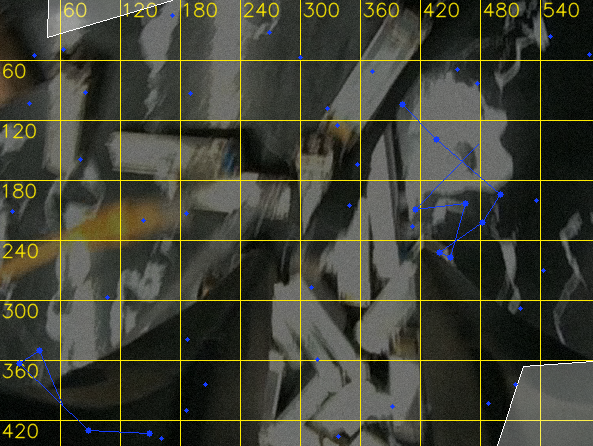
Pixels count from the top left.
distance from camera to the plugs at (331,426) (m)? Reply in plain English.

The z-distance from the camera to the plugs at (331,426) is 0.299 metres.

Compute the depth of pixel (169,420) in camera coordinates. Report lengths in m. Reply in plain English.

The estimated depth of pixel (169,420) from the camera is 0.065 metres.

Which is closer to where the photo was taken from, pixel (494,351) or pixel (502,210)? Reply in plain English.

Out of pixel (494,351) and pixel (502,210), closest to the camera is pixel (494,351).

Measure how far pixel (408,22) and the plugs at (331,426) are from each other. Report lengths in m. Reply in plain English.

Measured point to point, pixel (408,22) and the plugs at (331,426) are 0.198 metres apart.

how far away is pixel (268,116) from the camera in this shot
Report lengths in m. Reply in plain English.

The camera depth at pixel (268,116) is 0.231 metres.

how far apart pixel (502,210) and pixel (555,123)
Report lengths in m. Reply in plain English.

Measured in 3D, the distance from pixel (502,210) to pixel (555,123) is 0.038 metres.

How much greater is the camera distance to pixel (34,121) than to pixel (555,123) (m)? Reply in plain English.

The camera's distance to pixel (34,121) is greater than its distance to pixel (555,123) by 0.076 metres.

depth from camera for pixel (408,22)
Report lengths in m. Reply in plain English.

Seen from the camera, pixel (408,22) lies at a depth of 0.187 metres.

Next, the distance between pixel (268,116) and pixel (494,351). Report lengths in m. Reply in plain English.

distance from pixel (268,116) to pixel (494,351) is roughly 0.163 metres

